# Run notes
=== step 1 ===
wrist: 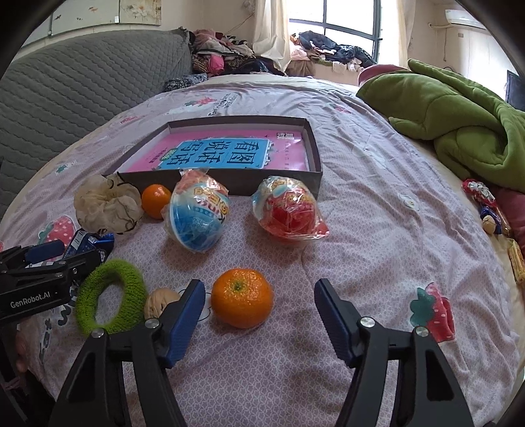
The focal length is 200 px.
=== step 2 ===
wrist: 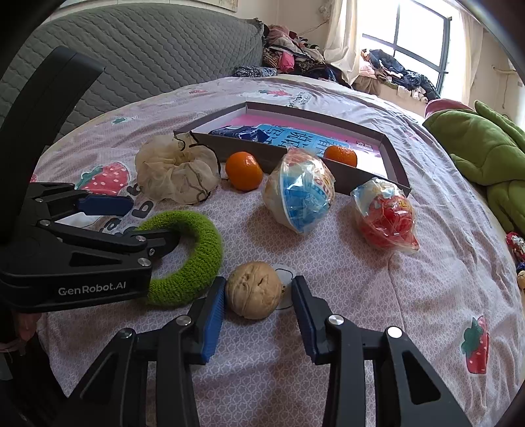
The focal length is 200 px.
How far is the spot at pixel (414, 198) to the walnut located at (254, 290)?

about 25.1 centimetres

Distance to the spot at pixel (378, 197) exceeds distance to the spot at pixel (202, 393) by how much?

about 5.3 centimetres

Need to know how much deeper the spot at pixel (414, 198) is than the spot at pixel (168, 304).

about 11.0 centimetres

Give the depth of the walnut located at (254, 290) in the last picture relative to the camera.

about 9.9 centimetres

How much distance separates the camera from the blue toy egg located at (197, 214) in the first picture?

about 13.6 centimetres

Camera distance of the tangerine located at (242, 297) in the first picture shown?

about 11.4 centimetres

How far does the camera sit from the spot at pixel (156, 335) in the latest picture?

about 6.7 centimetres

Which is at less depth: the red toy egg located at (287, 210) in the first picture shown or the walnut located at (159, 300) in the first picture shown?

the walnut

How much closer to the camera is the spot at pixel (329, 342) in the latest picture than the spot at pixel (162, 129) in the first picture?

29.1 centimetres

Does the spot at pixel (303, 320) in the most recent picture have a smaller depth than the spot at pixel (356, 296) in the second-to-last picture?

yes

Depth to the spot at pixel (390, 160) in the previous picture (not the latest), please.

about 29.7 centimetres

